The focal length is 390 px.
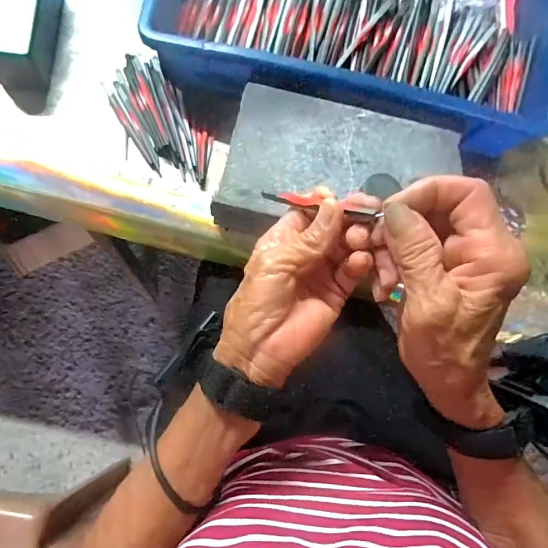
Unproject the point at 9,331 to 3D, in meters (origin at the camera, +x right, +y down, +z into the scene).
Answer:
(-0.622, 0.136, 0.853)

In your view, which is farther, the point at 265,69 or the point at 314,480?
the point at 265,69

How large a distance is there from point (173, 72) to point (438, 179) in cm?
34.6

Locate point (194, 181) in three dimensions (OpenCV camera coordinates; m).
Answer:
(-0.091, -0.099, 0.445)

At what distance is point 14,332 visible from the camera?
856mm

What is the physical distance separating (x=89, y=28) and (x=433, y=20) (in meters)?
0.376

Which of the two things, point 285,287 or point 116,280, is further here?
point 116,280

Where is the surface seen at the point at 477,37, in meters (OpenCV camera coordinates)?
(0.210, -0.242, 0.469)

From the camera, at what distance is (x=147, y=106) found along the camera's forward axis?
43.2cm

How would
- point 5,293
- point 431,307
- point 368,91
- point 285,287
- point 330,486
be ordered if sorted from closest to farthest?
point 431,307
point 285,287
point 330,486
point 368,91
point 5,293

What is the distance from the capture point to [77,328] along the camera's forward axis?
2.915 ft

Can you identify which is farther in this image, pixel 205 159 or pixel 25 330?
pixel 25 330

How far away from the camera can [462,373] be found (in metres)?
0.202

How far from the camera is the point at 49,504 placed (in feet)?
1.486

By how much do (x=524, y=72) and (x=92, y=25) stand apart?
1.581 feet

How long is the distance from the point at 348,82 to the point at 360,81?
0.49 inches

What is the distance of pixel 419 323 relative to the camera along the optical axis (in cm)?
19.6

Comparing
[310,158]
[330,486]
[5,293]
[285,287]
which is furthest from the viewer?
[5,293]

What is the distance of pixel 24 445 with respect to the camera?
78.8 cm

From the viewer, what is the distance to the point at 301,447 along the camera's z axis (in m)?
0.321

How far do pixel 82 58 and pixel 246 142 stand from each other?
22.3 cm

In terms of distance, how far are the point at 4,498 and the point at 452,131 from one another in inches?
26.38

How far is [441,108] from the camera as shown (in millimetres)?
444
